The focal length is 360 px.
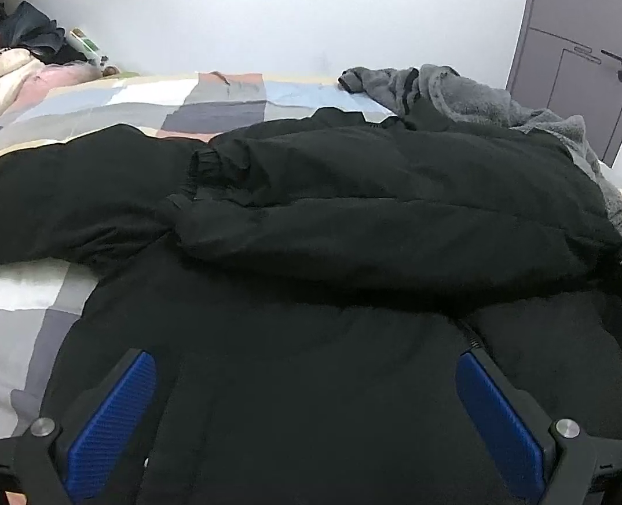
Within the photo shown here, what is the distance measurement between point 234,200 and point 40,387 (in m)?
0.21

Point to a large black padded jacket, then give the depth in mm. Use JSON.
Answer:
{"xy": [308, 226], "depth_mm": 246}

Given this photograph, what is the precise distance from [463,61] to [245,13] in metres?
1.19

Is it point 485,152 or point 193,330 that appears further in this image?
point 485,152

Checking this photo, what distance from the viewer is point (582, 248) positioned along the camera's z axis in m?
0.26

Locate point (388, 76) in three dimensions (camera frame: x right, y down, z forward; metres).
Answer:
(0.182, -0.409, 0.749)

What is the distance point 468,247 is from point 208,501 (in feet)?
0.76

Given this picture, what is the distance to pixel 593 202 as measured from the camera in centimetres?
28.2

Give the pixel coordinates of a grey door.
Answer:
(592,13)

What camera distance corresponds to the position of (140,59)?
1478 mm

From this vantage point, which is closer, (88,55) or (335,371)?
(335,371)

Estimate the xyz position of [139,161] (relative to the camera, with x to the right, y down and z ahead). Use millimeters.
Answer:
(-167, -88, 311)

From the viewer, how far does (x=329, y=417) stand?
0.17 meters

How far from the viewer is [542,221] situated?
0.840 ft

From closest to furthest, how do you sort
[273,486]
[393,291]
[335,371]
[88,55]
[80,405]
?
[80,405]
[273,486]
[335,371]
[393,291]
[88,55]

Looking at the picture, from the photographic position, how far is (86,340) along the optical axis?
19.8cm

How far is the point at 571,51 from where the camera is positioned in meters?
1.17

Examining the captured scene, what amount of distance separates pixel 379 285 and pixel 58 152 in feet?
1.13

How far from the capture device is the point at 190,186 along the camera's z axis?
12.10 inches
